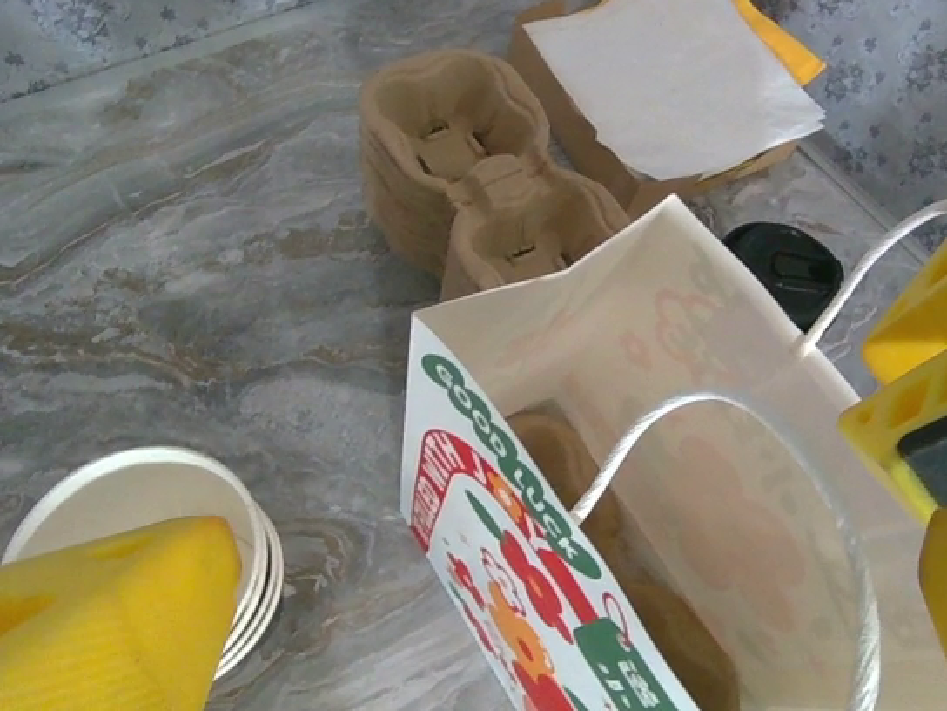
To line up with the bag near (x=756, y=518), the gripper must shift right.
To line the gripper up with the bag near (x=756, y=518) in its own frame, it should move 84 mm to the right and 154 mm down.
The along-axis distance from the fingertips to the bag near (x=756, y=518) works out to 168 mm.
